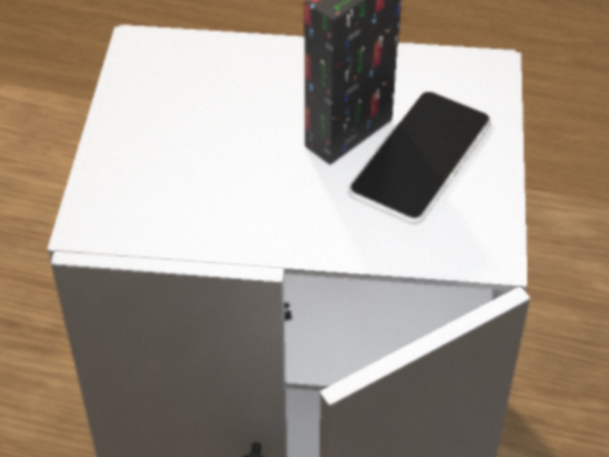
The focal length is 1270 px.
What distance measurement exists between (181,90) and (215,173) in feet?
0.38

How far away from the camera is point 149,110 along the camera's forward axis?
121.1 cm

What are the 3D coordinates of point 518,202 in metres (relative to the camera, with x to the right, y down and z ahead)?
(0.192, -0.023, 1.134)

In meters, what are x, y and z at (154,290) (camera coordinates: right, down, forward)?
(-0.130, 0.054, 1.106)

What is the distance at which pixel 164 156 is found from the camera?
117.2 centimetres

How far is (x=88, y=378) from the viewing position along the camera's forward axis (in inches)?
48.15

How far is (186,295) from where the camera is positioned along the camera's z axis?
1.11 metres

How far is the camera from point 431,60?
1.26m

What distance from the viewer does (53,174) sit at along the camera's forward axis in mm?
1894

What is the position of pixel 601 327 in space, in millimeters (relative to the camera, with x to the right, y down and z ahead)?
(400, 133, 1712)

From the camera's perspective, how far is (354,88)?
1.12 m

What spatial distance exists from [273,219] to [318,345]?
182 millimetres

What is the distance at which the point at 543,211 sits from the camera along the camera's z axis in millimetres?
1846

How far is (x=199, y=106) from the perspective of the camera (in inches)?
47.80
